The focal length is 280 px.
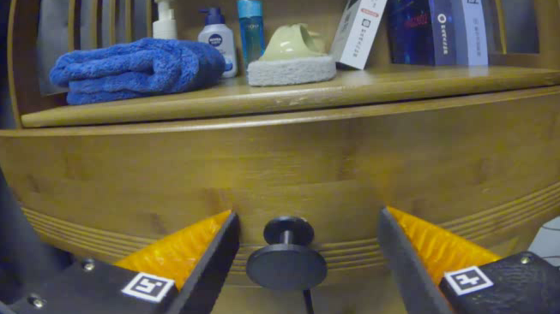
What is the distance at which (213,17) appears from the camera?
1.326 feet

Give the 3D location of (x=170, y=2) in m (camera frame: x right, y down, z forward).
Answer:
(-0.202, -0.295, 0.392)

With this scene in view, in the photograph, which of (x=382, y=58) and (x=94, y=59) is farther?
(x=382, y=58)

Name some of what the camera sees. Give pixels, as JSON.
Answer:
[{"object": "drawer knob", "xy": [286, 257]}]

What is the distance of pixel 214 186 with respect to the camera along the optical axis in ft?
0.519

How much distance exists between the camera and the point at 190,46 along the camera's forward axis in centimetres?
24.6

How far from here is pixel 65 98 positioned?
0.800 feet

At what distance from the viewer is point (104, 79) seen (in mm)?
223

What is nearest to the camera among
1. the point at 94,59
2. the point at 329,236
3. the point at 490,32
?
the point at 329,236

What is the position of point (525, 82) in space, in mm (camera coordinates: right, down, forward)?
(198, -58, 154)

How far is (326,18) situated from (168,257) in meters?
0.510

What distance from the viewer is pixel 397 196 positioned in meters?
0.156

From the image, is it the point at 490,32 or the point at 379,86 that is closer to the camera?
the point at 379,86

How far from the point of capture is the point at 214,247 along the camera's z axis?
12.0cm

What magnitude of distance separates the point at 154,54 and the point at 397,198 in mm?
235

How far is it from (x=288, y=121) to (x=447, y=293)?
11.6 cm

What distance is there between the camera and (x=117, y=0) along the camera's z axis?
1.072 ft

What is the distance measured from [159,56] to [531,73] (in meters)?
0.333
